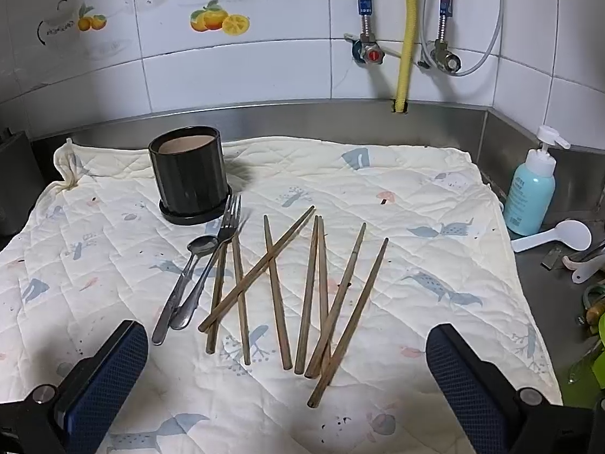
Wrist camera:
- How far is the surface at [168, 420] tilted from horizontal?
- 0 deg
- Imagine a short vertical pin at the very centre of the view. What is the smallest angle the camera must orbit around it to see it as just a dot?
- 53 deg
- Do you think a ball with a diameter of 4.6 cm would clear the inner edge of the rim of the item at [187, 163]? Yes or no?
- yes
